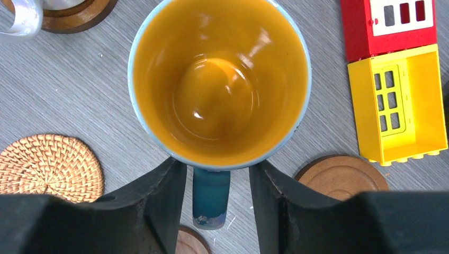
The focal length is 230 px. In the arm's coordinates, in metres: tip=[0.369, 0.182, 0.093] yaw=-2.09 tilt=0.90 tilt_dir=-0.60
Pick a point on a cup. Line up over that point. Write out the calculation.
Cup: pixel (220, 73)
Spot straight below the gripper: (217, 157)
Gap right in the picture ≈ 0.001 m
Gap up in the picture ≈ 0.051 m
Picture right, in the arm's axes = (cos(yaw), sin(yaw)) = (cos(-2.09), sin(-2.09)) = (-0.496, -0.868)
Picture up, in the arm's axes = (-sin(yaw), cos(yaw)) = (0.868, -0.496)
Move = gap right × picture right + gap up × picture up = 0.001 × (-0.496, -0.868) + 0.051 × (0.868, -0.496) = (0.044, -0.026) m
Goal = tip + move = (0.369, 0.182) + (0.044, -0.026) = (0.413, 0.156) m
Distance to move = √(0.044² + (-0.026)²) = 0.051 m
Lined up before moving (within 0.02 m)? 0.051 ≥ 0.02, so no
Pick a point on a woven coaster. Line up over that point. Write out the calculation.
Woven coaster: pixel (48, 163)
Spot straight below the gripper: (217, 157)
Gap right in the picture ≈ -0.150 m
Gap up in the picture ≈ -0.011 m
Picture right, in the arm's axes = (cos(yaw), sin(yaw)) = (cos(-2.09), sin(-2.09)) = (-0.496, -0.868)
Picture up, in the arm's axes = (-sin(yaw), cos(yaw)) = (0.868, -0.496)
Move = gap right × picture right + gap up × picture up = -0.150 × (-0.496, -0.868) + (-0.011) × (0.868, -0.496) = (0.065, 0.136) m
Goal = tip + move = (0.369, 0.182) + (0.065, 0.136) = (0.434, 0.318) m
Distance to move = √(0.065² + 0.136²) = 0.151 m
Lined up before moving (within 0.02 m)? 0.151 ≥ 0.02, so no
